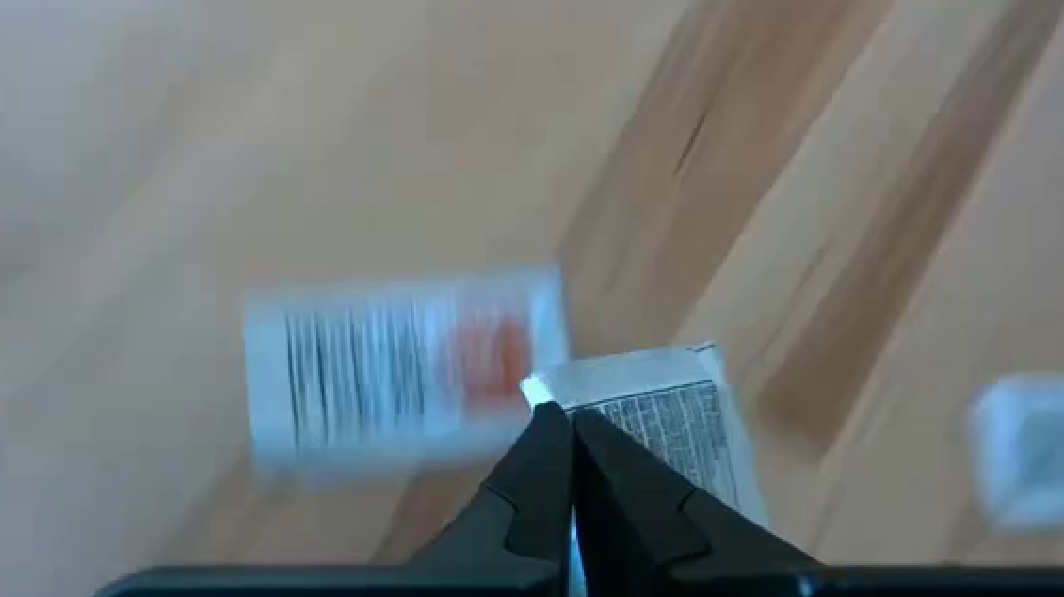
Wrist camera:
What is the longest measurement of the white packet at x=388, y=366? about 6.4cm
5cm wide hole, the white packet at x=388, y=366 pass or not yes
